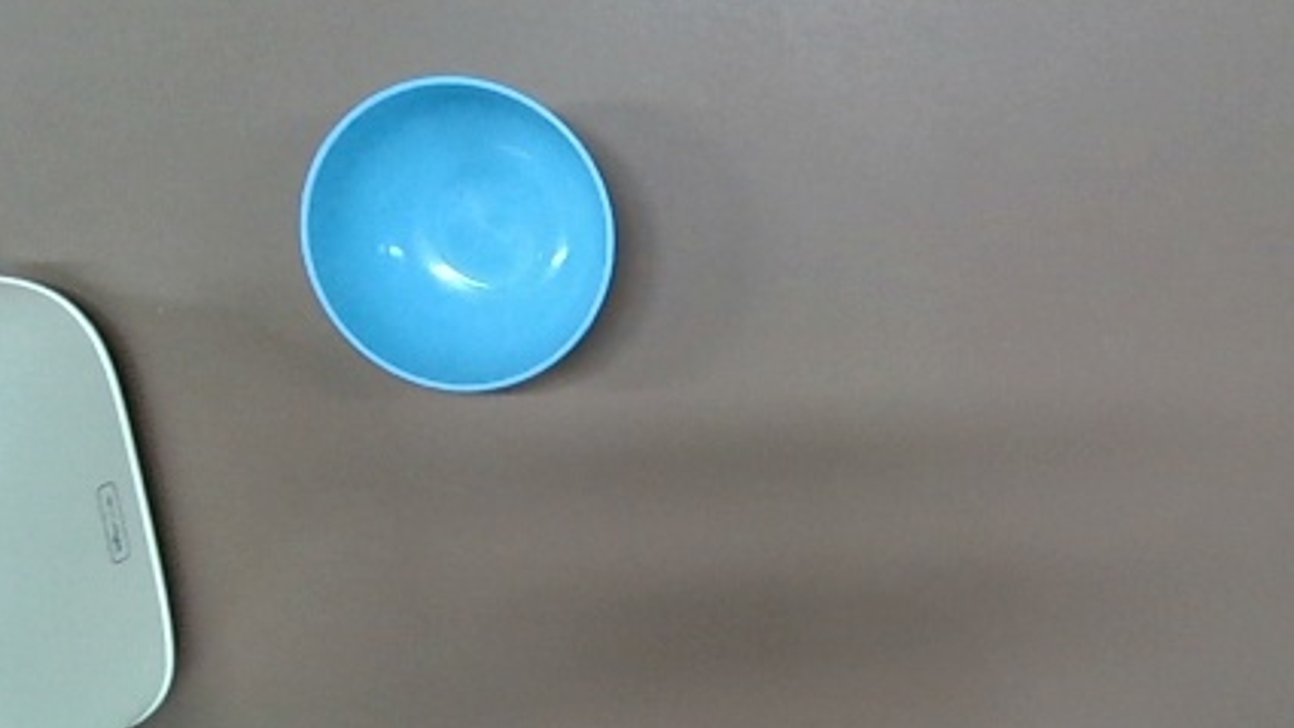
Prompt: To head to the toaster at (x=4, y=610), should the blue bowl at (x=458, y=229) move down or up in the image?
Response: down

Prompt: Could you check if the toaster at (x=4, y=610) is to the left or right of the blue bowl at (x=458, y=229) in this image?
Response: left

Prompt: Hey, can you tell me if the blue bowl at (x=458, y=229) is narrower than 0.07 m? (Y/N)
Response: N

